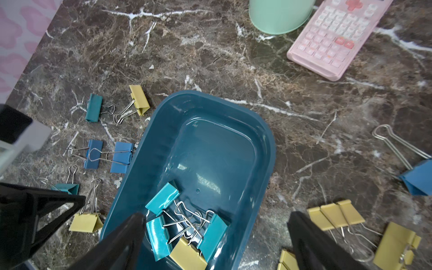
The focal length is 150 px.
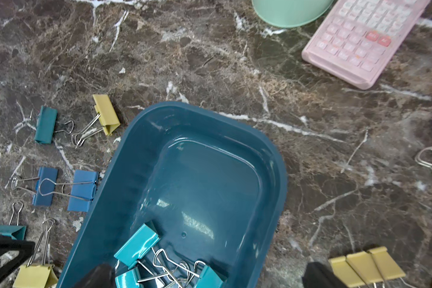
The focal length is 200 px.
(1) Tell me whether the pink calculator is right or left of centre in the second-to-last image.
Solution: right
